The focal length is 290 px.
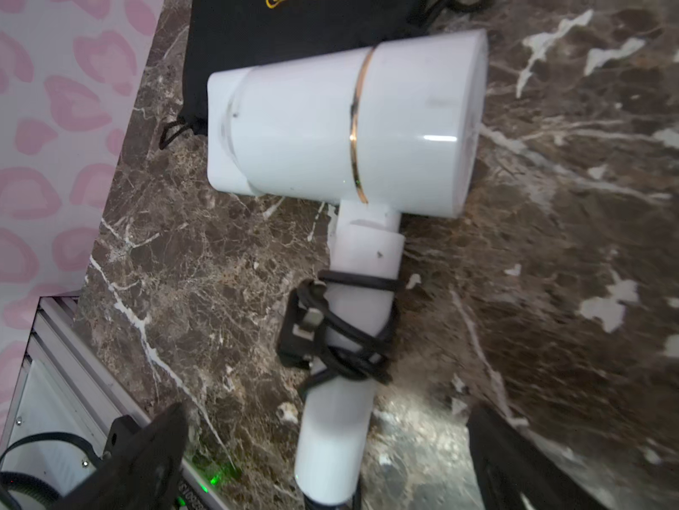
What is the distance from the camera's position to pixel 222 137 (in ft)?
0.56

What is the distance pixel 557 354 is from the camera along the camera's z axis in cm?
13.1

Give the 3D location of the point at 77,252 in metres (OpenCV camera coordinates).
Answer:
(-0.347, -0.003, 0.360)

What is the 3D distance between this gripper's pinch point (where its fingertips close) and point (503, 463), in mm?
51

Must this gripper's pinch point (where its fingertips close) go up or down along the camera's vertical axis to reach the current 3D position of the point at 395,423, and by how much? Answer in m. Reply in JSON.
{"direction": "down", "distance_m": 0.034}

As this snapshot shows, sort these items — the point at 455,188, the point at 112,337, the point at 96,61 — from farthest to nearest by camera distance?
the point at 96,61 → the point at 112,337 → the point at 455,188

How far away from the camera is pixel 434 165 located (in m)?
0.10

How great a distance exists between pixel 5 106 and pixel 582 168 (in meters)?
0.48

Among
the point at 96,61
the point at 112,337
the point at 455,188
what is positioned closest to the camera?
the point at 455,188

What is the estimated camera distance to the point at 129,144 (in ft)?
0.97

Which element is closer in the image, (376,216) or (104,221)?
(376,216)

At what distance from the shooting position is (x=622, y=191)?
0.13 meters

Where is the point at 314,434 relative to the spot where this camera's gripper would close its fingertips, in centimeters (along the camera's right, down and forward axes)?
(-0.8, 2.7, 3.8)

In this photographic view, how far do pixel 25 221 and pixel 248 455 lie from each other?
1.182 feet

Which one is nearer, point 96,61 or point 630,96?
point 630,96

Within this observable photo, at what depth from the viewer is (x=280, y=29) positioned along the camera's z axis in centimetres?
21.6

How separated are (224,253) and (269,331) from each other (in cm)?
7.1

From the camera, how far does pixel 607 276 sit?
0.417 ft

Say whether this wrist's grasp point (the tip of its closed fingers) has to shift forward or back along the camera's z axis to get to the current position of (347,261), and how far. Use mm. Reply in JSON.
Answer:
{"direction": "forward", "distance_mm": 34}

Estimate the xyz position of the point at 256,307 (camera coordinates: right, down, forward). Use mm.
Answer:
(-61, 35, 203)

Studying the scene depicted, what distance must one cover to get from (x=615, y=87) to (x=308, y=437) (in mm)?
204

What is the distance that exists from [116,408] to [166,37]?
0.34 meters

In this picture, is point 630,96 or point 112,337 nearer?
point 630,96

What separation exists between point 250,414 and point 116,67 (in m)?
0.41

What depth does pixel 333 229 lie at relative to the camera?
183mm

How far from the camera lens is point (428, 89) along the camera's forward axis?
98mm

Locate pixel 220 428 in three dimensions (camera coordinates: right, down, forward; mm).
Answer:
(-88, 119, 205)
